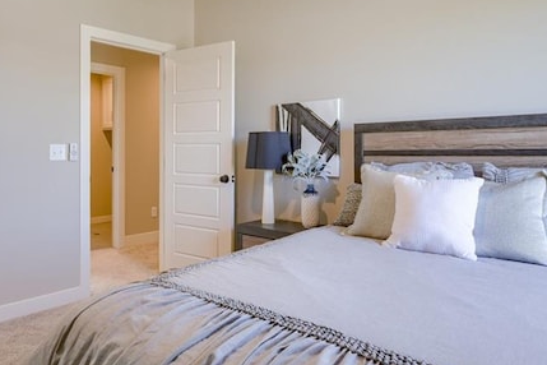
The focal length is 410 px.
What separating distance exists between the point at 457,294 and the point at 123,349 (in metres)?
0.99

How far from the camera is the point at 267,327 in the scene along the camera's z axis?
104 centimetres

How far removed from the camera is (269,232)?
2.94m

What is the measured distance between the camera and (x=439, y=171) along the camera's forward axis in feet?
7.48

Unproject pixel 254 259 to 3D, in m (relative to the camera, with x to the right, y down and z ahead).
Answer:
(-0.08, 0.30, 1.66)

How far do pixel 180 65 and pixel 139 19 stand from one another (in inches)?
20.8

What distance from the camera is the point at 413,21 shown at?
108 inches

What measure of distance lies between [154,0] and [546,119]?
3.11 meters

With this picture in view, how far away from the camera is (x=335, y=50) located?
3080mm

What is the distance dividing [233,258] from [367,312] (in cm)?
67

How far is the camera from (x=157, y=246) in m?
5.00

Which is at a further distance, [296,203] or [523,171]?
[296,203]

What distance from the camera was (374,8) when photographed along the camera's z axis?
2.89m

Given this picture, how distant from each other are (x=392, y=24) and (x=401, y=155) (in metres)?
0.89

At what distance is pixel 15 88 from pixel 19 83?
0.05m

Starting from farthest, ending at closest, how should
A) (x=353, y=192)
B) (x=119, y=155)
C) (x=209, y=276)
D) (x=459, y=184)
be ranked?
1. (x=119, y=155)
2. (x=353, y=192)
3. (x=459, y=184)
4. (x=209, y=276)

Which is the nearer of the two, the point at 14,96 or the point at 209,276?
the point at 209,276

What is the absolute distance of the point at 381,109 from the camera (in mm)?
2910

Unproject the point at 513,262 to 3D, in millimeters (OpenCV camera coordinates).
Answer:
(955, 315, 1790)

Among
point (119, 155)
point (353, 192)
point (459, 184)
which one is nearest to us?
point (459, 184)

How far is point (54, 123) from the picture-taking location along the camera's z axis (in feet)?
9.64

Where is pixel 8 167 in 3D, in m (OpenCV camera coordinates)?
(-1.85, -0.10, 2.70)

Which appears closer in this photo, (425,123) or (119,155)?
(425,123)
